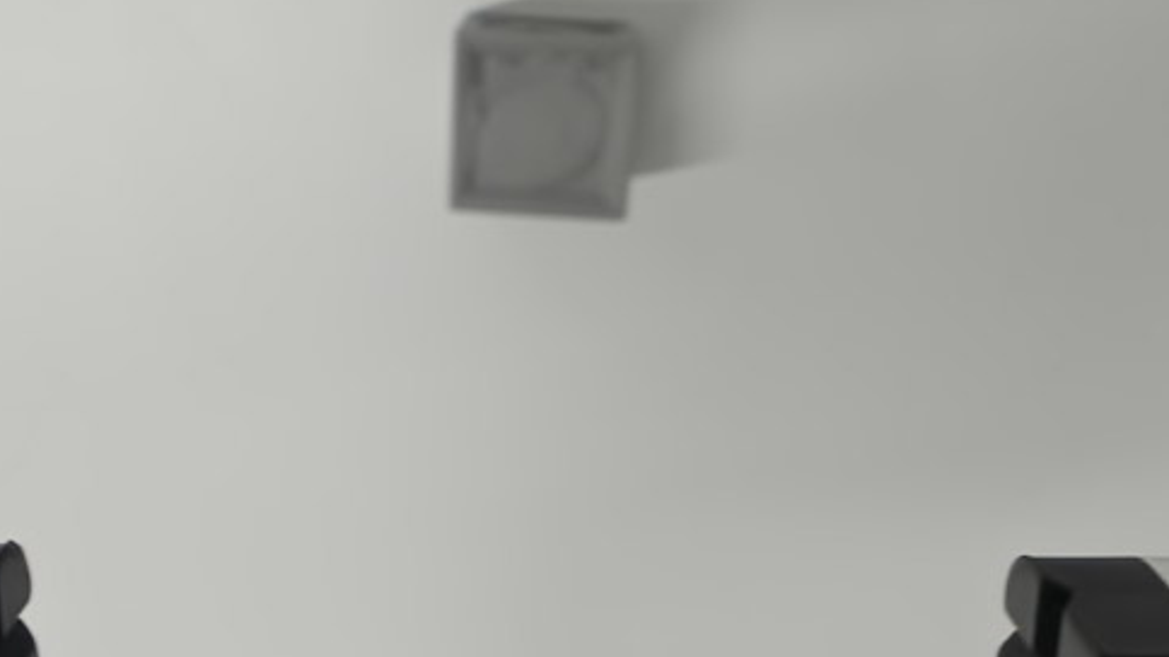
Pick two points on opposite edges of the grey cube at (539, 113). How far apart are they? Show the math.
Physical size ≈ 5.1 cm
Edges: (457, 108), (633, 119)
Apparent size = sqrt((633 - 457)^2 + (119 - 108)^2) = 176 px
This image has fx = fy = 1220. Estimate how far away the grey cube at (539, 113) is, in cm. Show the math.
Distance from the camera = focal length * physical size / apparent size = 1220 * 5.1 / 176 = 35.4 cm
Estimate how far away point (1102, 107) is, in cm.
40.6
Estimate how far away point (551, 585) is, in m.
0.46
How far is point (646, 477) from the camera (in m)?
0.44
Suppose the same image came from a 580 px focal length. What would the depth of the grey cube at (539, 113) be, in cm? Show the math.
Distance from the camera = focal length * physical size / apparent size = 580 * 5.1 / 176 = 16.8 cm
